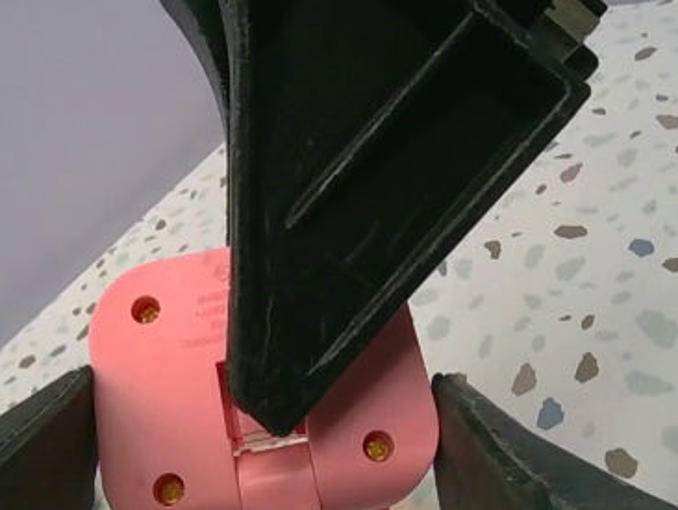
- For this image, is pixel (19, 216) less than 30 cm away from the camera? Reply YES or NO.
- NO
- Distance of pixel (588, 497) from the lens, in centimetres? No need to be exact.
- I'd say 8 cm.
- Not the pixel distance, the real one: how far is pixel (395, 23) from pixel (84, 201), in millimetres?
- ~647 mm
